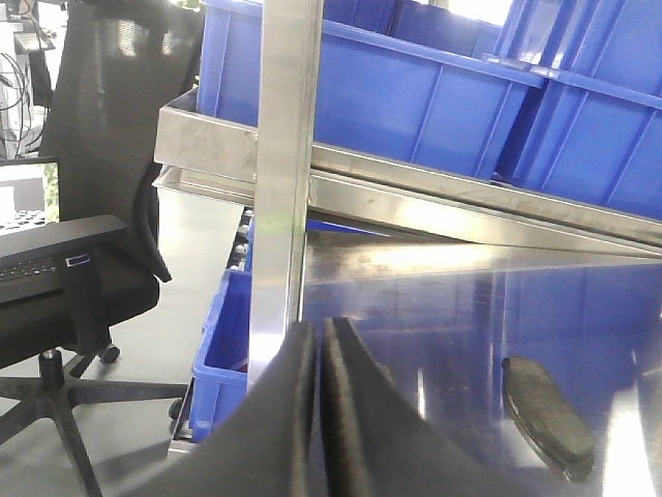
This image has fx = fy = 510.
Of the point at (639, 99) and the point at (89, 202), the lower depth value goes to the point at (639, 99).
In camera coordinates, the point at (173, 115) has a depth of 62.2 cm.
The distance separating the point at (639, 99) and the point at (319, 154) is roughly 41.8 cm.
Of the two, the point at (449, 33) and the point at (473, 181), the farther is the point at (449, 33).
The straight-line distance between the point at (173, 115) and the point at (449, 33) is 81.9 cm.
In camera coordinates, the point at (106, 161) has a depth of 107.6 cm.
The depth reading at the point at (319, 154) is 65.6 cm.
